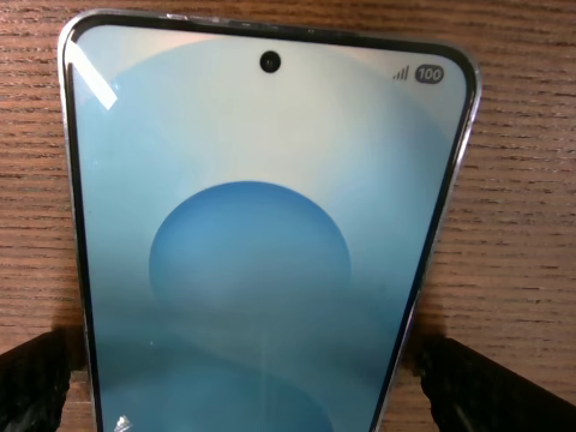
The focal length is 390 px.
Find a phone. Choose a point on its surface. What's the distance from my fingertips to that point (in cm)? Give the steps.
Where the fingertips would meet: pixel (247, 354), depth ≈ 9.5 cm
Phone: pixel (268, 137), depth ≈ 7.1 cm
Forward = object depth - fingertip depth = 7.1 - 9.5 = -2.4 cm
Right of the fingertips ≈ 0.4 cm
Down from the fingertips ≈ -4.8 cm
Distance = √(forward² + right² + down²) = √((-2.4)² + 0.4² + (-4.8)²) = 5.4 cm
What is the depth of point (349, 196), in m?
0.07
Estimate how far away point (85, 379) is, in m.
0.10
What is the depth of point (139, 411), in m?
0.10
